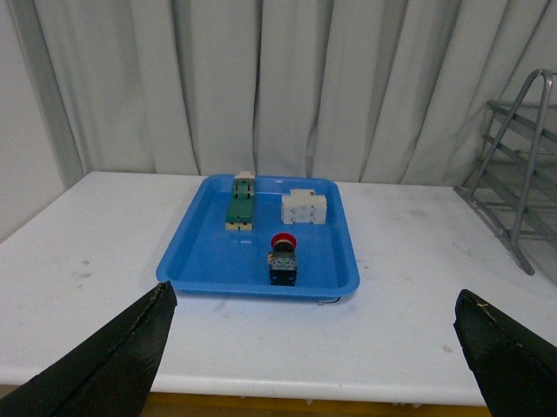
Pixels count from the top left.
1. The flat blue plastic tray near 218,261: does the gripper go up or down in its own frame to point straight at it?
Down.
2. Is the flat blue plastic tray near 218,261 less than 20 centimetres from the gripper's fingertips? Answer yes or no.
No.
